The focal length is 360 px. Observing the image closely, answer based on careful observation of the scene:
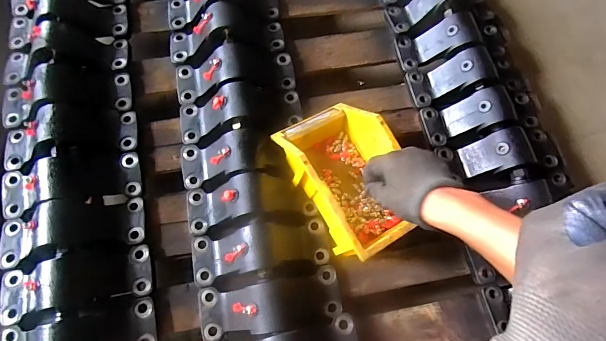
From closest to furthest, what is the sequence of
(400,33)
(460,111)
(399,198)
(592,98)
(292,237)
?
1. (399,198)
2. (292,237)
3. (460,111)
4. (400,33)
5. (592,98)

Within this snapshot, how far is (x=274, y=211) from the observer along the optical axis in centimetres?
59.7

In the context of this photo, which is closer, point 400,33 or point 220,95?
point 220,95

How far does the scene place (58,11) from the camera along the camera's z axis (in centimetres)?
68.5

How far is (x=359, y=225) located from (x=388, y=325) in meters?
0.166

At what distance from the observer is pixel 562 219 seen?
7.27 inches

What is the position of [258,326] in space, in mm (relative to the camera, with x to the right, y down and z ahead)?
(-64, 223, 519)

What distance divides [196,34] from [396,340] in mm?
651

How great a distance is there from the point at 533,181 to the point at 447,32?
1.028 feet

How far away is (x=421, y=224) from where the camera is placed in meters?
0.419

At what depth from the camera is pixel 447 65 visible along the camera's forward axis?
2.273ft

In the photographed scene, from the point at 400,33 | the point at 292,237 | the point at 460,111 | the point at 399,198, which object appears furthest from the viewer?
the point at 400,33

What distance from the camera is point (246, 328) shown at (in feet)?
1.741

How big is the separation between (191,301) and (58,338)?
0.594 ft

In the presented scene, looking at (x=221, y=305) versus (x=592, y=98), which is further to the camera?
(x=592, y=98)

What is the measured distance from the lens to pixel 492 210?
37.3 cm

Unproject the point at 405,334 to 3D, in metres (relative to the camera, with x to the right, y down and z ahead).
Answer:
(0.164, 0.262, 0.582)

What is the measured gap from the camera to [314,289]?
589mm

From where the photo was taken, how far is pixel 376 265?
621 millimetres

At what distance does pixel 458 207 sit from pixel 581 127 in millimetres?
681

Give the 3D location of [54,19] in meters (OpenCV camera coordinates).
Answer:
(-0.464, -0.282, 0.678)

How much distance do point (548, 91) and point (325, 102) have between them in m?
0.579

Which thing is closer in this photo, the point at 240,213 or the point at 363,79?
the point at 240,213
